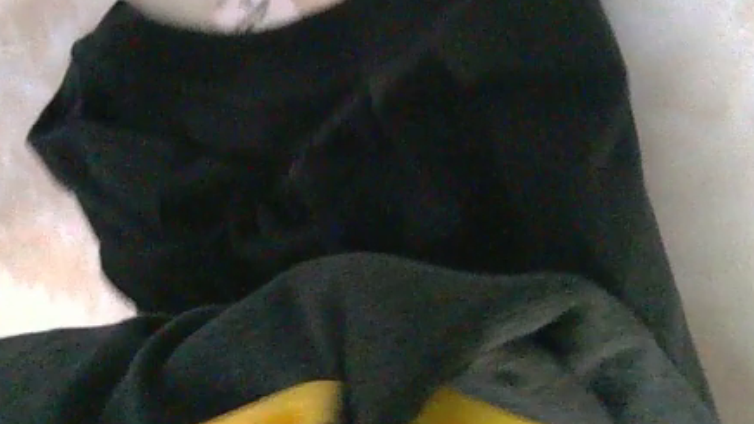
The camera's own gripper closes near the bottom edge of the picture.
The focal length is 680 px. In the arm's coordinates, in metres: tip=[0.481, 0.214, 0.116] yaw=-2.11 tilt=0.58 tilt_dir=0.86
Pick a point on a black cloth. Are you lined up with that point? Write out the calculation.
Black cloth: pixel (383, 196)
Going straight down, the gripper lands at: (563, 202)
Gap right in the picture ≈ -0.048 m
Gap up in the picture ≈ -0.009 m
Picture right, in the arm's axes = (cos(yaw), sin(yaw)) = (cos(-2.11), sin(-2.11)) = (-0.513, -0.858)
Picture up, in the arm's axes = (-sin(yaw), cos(yaw)) = (0.858, -0.513)
Move = gap right · picture right + gap up · picture up = -0.048 · (-0.513, -0.858) + (-0.009) · (0.858, -0.513) = (0.017, 0.046) m
Goal = tip + move = (0.481, 0.214) + (0.017, 0.046) = (0.498, 0.260) m
Length of the move = √(0.017² + 0.046²) = 0.049 m
Lined up (within 0.02 m)? 0.049 ≥ 0.02, so no
